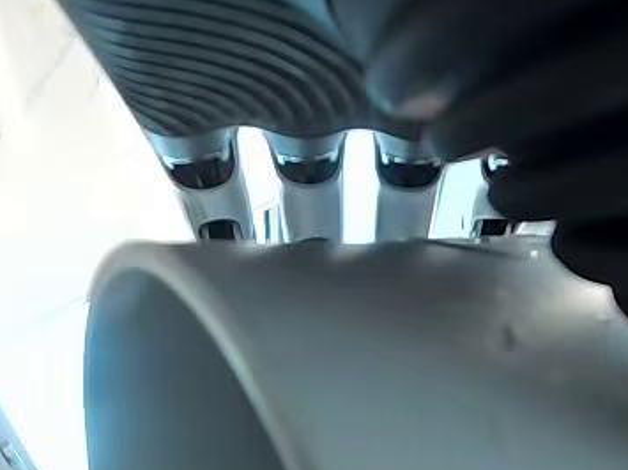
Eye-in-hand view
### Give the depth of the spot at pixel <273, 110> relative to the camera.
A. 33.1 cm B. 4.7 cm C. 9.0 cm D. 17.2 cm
C.

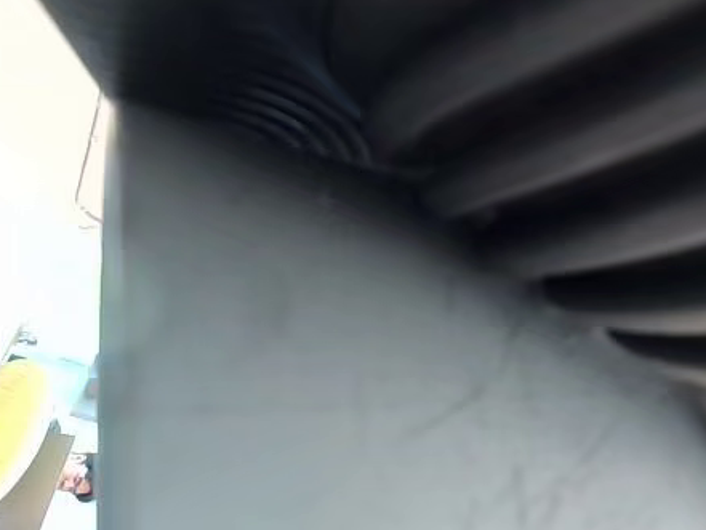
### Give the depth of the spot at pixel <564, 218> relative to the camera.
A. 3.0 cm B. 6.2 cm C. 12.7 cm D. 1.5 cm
B.

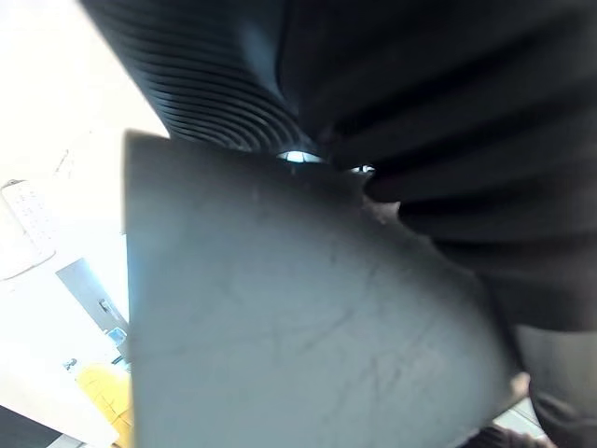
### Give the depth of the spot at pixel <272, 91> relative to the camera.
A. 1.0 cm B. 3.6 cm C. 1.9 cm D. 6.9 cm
D.

